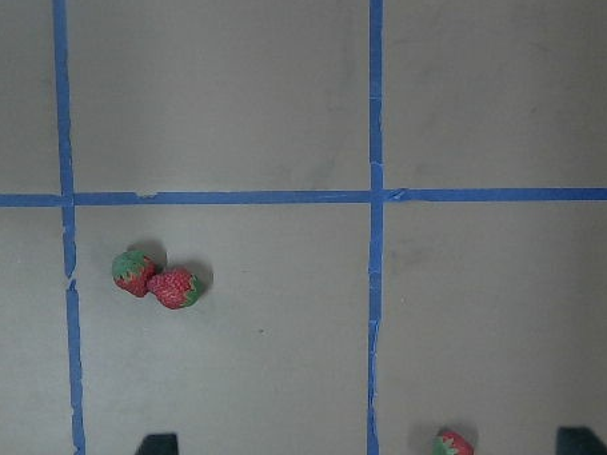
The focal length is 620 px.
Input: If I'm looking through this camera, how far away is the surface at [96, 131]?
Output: 48.2 centimeters
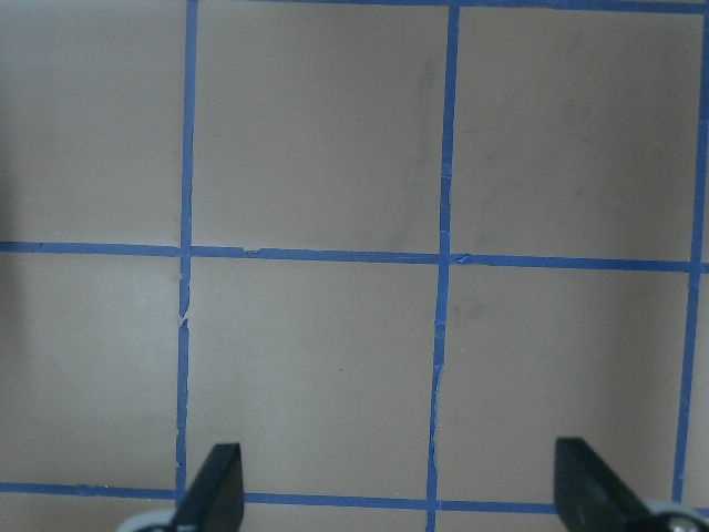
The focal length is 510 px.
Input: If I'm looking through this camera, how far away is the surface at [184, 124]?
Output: 47.6 centimeters
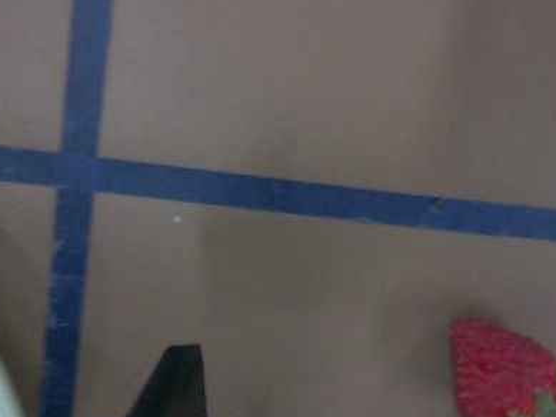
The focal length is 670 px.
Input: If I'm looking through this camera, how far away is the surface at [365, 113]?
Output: 18.1 centimeters
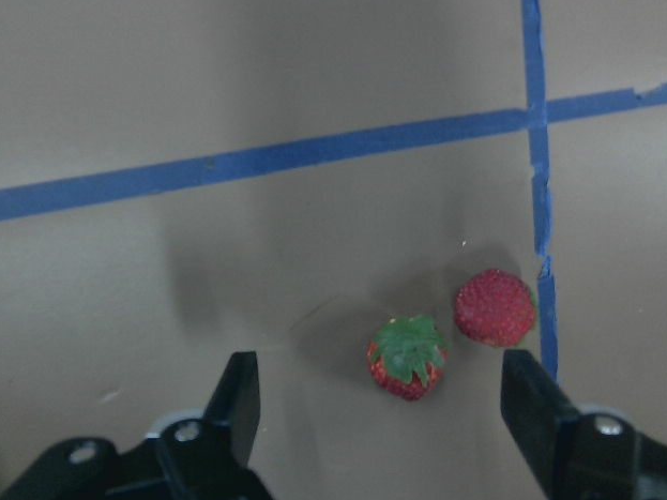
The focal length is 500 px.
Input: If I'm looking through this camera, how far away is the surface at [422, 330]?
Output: 18.9 centimeters
